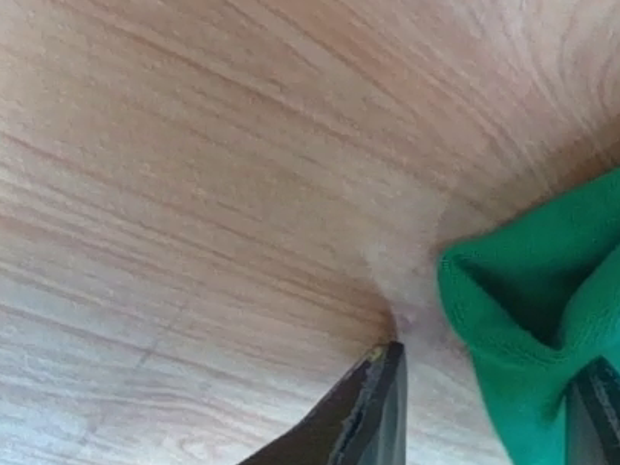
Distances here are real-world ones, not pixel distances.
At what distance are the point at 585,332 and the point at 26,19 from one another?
85mm

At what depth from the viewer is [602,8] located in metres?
0.125

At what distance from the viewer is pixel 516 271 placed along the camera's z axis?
14.4cm

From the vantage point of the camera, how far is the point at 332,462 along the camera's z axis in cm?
9.8

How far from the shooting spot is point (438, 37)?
0.123 m

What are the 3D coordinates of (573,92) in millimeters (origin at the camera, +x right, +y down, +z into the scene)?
(36, -19, 132)

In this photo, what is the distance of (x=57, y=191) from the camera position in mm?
125

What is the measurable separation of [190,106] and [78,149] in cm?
1.4

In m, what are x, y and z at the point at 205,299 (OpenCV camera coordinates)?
(-0.013, 0.009, 0.139)

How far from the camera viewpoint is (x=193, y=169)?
12.7 cm

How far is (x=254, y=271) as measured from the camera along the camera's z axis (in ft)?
0.452

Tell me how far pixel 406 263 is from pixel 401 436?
0.081 feet

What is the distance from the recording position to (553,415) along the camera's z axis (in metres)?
0.155

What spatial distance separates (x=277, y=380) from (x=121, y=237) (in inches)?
1.34

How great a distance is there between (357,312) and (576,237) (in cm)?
3.4

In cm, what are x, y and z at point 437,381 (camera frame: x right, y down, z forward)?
(2.1, 2.4, 15.8)

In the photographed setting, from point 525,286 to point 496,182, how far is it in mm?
18

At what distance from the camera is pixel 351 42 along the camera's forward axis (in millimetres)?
121
